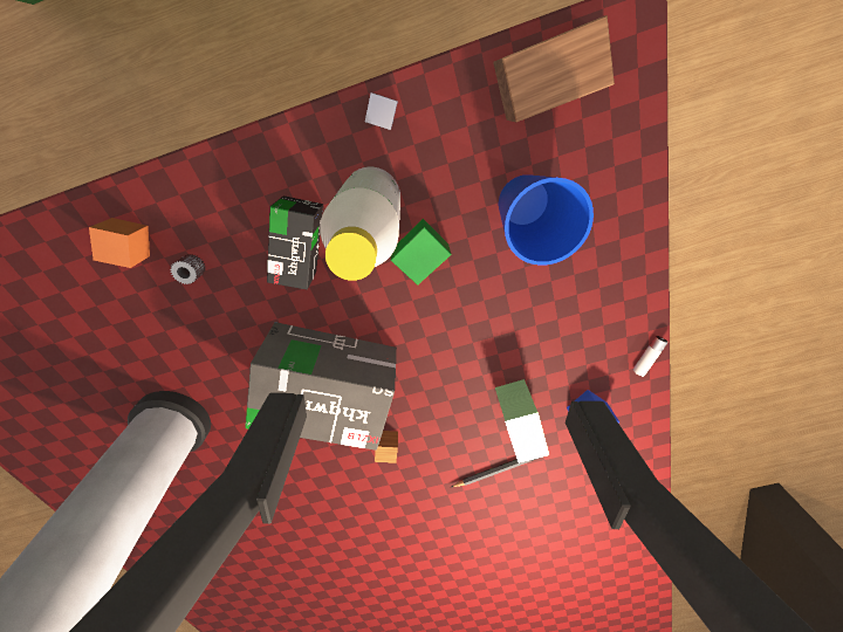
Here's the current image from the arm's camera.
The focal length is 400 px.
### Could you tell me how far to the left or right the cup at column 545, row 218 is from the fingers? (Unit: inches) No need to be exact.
Right 5 in.

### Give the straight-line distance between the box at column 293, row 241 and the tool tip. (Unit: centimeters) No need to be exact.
27 cm.

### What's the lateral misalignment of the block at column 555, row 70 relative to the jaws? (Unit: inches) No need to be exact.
Right 4 in.

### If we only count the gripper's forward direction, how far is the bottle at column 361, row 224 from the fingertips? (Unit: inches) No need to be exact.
6 in.

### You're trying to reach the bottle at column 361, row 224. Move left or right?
Left.

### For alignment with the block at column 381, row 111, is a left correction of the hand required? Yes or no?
Yes.

